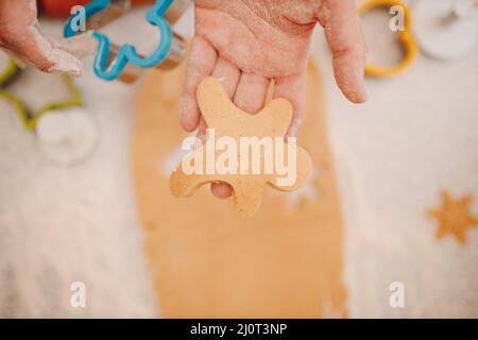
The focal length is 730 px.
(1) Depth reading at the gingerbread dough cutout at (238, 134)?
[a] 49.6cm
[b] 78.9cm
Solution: [a] 49.6cm
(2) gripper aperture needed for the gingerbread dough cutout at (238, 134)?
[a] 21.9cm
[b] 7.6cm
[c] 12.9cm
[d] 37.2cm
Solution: [b] 7.6cm
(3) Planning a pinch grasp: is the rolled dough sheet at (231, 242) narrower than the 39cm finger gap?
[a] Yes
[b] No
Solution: [a] Yes
